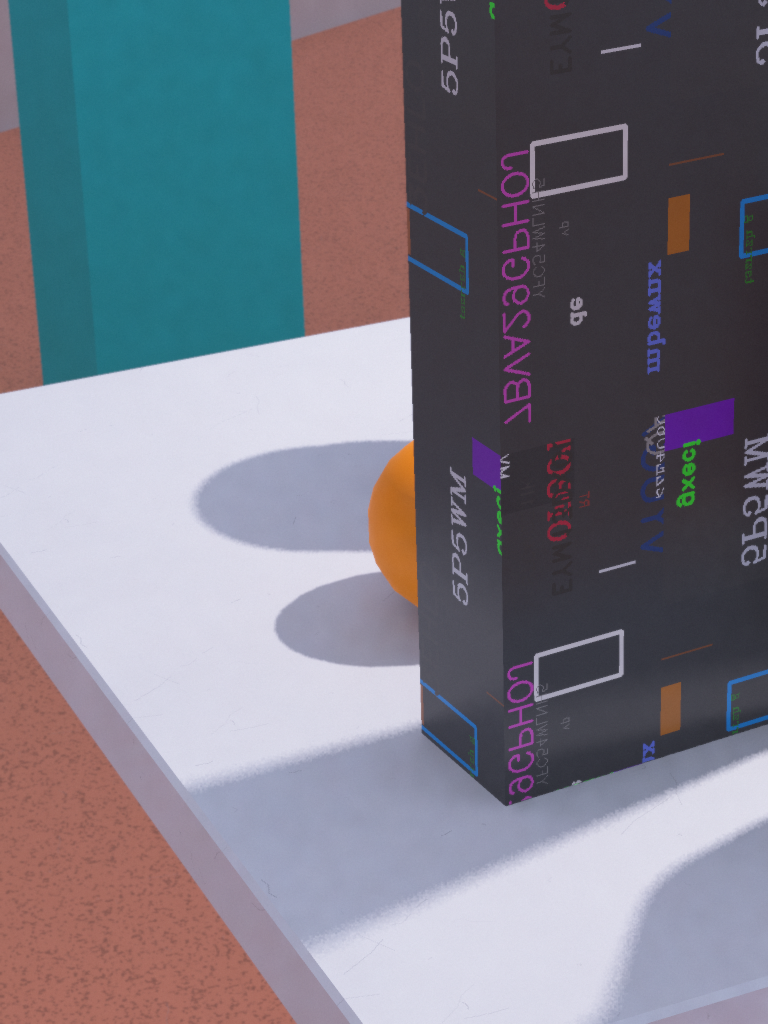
The spot at pixel column 764, row 311 is how far from the camera? Answer in centimetres. Roughly is fine. Digits only. 77
Check which of the spot at pixel column 463, row 857 and the spot at pixel column 365, row 475 is farther from the camera. spot at pixel column 365, row 475
What's the depth to the spot at pixel column 689, row 485? Answer in centimetres. Roughly is fine. Digits only. 78
Checking: how far is the spot at pixel column 397, row 554 from my camera right now? Answer in centimetres. Roughly is fine. Digits only. 88
